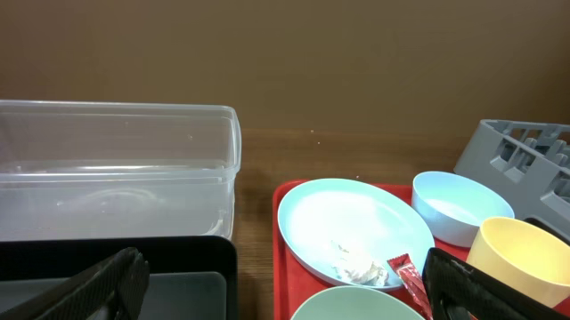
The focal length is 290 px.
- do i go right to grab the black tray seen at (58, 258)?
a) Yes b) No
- b)
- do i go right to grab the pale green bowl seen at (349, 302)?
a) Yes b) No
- a)
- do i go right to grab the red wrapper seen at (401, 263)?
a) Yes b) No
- a)
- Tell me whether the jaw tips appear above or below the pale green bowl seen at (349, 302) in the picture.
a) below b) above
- b)
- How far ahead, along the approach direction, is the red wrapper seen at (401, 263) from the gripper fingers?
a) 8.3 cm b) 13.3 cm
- b)
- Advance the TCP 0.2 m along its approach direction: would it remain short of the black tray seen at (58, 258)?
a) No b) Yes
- a)
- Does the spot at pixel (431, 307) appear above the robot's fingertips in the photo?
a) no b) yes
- a)
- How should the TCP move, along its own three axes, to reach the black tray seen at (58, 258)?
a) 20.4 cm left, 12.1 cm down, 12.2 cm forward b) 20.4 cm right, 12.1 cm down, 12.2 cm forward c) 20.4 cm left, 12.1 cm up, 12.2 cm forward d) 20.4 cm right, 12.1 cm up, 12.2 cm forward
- a)
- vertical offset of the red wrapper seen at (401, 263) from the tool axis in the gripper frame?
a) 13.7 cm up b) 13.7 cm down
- b)
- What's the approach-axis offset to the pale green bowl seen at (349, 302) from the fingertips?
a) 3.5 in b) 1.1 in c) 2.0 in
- a)
